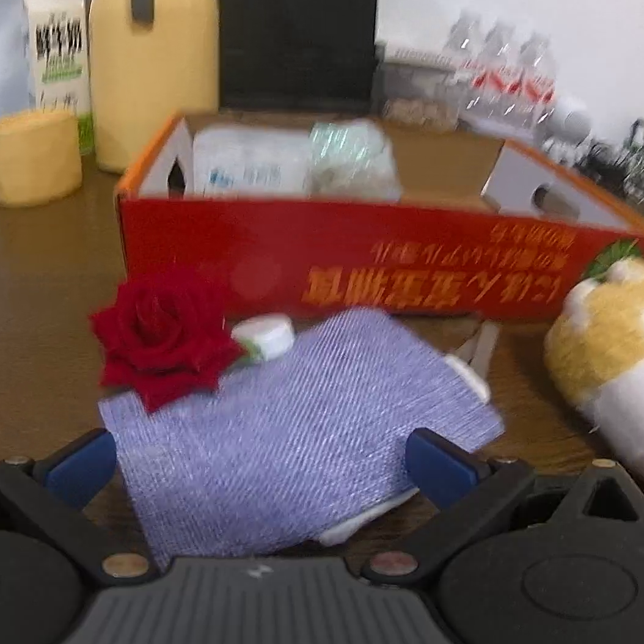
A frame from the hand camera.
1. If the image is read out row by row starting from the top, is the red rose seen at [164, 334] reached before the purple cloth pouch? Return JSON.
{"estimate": "yes"}
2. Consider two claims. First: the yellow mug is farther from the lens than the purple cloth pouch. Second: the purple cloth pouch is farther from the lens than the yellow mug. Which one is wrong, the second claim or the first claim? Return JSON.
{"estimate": "the second claim"}
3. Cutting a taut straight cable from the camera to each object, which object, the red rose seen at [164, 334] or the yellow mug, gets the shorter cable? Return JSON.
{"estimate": "the red rose"}
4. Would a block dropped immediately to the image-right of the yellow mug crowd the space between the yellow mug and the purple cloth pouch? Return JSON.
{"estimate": "yes"}
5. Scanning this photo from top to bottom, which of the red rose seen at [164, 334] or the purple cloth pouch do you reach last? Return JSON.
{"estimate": "the purple cloth pouch"}
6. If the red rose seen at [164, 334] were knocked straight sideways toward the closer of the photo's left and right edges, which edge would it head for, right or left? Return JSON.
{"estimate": "left"}
